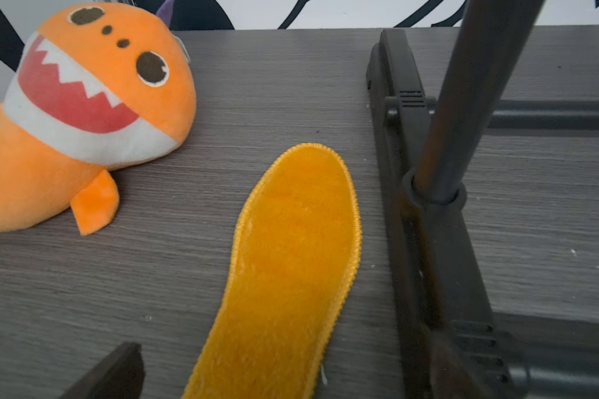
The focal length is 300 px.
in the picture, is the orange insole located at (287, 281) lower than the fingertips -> no
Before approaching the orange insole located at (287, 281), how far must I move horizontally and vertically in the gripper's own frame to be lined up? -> right: 0.5 cm, down: 2.9 cm
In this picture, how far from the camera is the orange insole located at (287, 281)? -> ~16.7 cm
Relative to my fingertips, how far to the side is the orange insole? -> right: 0.5 cm
